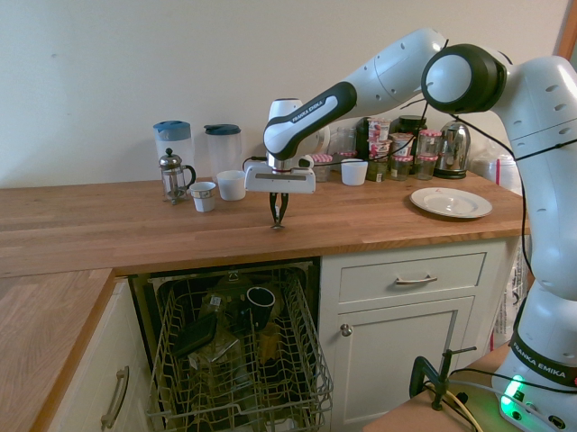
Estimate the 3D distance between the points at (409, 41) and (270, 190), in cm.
51.6
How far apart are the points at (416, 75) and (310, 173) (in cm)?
40.8
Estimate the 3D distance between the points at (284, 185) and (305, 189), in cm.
6.0
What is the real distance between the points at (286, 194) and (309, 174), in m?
0.09
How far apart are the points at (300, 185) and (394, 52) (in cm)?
44.5
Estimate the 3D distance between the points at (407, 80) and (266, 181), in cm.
46.5
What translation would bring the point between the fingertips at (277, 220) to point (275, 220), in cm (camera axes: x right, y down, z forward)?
-0.5, -0.3, -1.4
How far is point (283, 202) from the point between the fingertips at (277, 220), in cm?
6.5
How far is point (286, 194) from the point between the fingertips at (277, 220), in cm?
9.1
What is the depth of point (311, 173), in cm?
99.4
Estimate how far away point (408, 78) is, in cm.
65.6
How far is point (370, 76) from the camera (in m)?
0.69
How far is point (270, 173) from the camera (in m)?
0.99
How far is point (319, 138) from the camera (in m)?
0.87
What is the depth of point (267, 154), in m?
0.97
